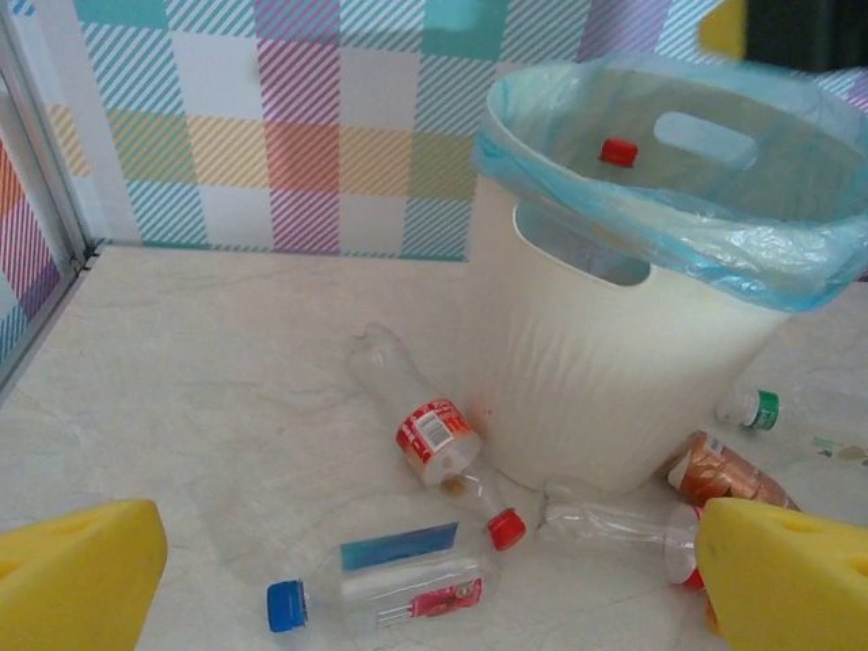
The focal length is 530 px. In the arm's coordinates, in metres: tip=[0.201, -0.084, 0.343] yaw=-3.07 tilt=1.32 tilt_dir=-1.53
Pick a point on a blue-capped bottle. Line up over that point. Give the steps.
Blue-capped bottle: at (381, 590)
Spot straight below the gripper: below the picture
Offset right in the picture ≈ 0.005 m
Offset up in the picture ≈ 0.111 m
Picture right, in the arm's axes = (cos(yaw), sin(yaw)) = (cos(-3.07), sin(-3.07)) = (-0.997, -0.072)
Picture up, in the arm's axes = (-sin(yaw), cos(yaw)) = (0.072, -0.997)
Move = offset right * picture right + offset up * picture up = 0.005 * (-0.997, -0.072) + 0.111 * (0.072, -0.997) = (0.003, -0.111) m
New position = tip + move = (0.201, -0.084) + (0.003, -0.111) = (0.204, -0.195) m
Distance to move = sqrt(0.003^2 + (-0.111)^2) = 0.111 m
Lined up already (within 0.02 m)? 0.111 >= 0.02, so no
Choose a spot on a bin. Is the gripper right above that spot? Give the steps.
Bin: at (597, 368)
Spot straight below the gripper: below the picture
Offset right in the picture ≈ 0.133 m
Offset up in the picture ≈ 0.202 m
Picture right, in the arm's axes = (cos(yaw), sin(yaw)) = (cos(-3.07), sin(-3.07)) = (-0.997, -0.072)
Picture up, in the arm's axes = (-sin(yaw), cos(yaw)) = (0.072, -0.997)
Move = offset right * picture right + offset up * picture up = 0.133 * (-0.997, -0.072) + 0.202 * (0.072, -0.997) = (-0.118, -0.211) m
New position = tip + move = (0.201, -0.084) + (-0.118, -0.211) = (0.083, -0.295) m
Distance to move = sqrt((-0.118)^2 + (-0.211)^2) = 0.242 m
Lined up (within 0.02 m)? 0.242 >= 0.02, so no
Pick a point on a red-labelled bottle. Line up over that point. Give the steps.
Red-labelled bottle: at (437, 440)
Spot straight below the gripper: below the picture
Offset right in the picture ≈ 0.042 m
Offset up in the picture ≈ 0.226 m
Picture right, in the arm's axes = (cos(yaw), sin(yaw)) = (cos(-3.07), sin(-3.07)) = (-0.997, -0.072)
Picture up, in the arm's axes = (-sin(yaw), cos(yaw)) = (0.072, -0.997)
Move = offset right * picture right + offset up * picture up = 0.042 * (-0.997, -0.072) + 0.226 * (0.072, -0.997) = (-0.026, -0.228) m
New position = tip + move = (0.201, -0.084) + (-0.026, -0.228) = (0.175, -0.312) m
Distance to move = sqrt((-0.026)^2 + (-0.228)^2) = 0.229 m
Lined up already (within 0.02 m)? 0.229 >= 0.02, so no
